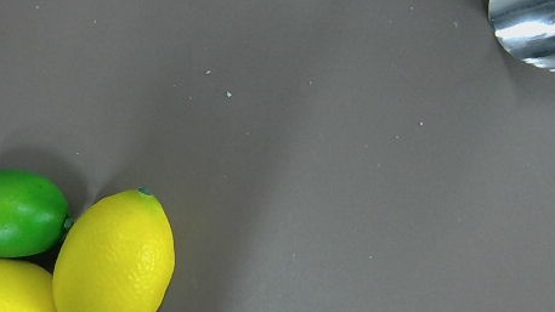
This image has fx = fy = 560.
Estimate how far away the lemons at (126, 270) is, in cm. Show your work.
True size ≈ 6.6 cm
Endpoints: (63, 243), (168, 288)
Size in pixels = √((168 − 63)² + (288 − 243)²) = 114 px
Distance = focal length × true size ÷ size in pixels = 560 × 6.6 ÷ 114 = 32.4 cm
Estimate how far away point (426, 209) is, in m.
0.339
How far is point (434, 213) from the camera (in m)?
0.339
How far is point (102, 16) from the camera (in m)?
0.369
